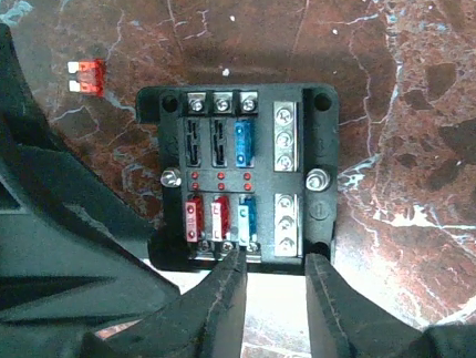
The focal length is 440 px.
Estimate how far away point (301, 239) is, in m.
0.195
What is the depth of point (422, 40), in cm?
19.2
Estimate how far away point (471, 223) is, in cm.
20.8
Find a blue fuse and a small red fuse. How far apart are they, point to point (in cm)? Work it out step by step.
Blue fuse: pixel (242, 126), depth ≈ 18.3 cm
Small red fuse: pixel (193, 205), depth ≈ 19.7 cm
Difference in the image plane ≈ 4.1 cm
Depth difference = 19.7 − 18.3 = 1.4 cm
Distance = √(difference in the image plane² + depth difference²) = √(4.1² + 1.4²) = 4.3 cm
